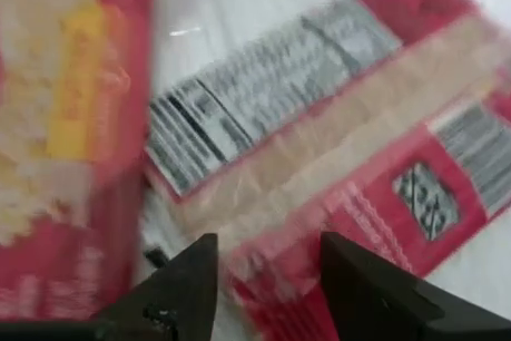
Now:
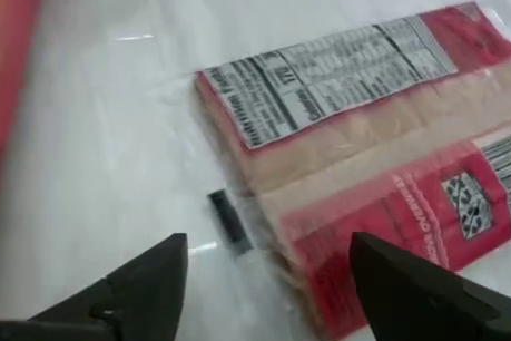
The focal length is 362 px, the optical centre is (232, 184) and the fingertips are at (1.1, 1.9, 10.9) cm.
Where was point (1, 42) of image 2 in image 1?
[128, 66]
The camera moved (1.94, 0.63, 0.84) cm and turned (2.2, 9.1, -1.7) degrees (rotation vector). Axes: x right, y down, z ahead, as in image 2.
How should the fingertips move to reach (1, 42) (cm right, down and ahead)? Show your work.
In image 1: (128, 66)
Lens distortion: small
With the camera's turn undone = (128, 66) rotated by (-2.2, -9.1, 1.7) degrees = (68, 71)
Parallax in x = 68 − 1 = 67 px
Pixels from centre = 68 − 232 = -164 px
Depth = (focal length × move right − pixels from centre × move ahead) / parallax = (362 × 1.94 − (-164) × 0.84) / 67 = (702.28 − (-137.76)) / 67 = 840.04 / 67 = 12.5 cm
Right of the camera ≈ -8.1 cm
Down from the camera ≈ -5.0 cm
From the fingertips = (right, down, depth) − fingertips = (-8.1, -5.0, 12.5) − (1.1, 1.9, 10.9) = (-9.2, -6.9, 1.6) cm
Is that point where the fingertips would close? no
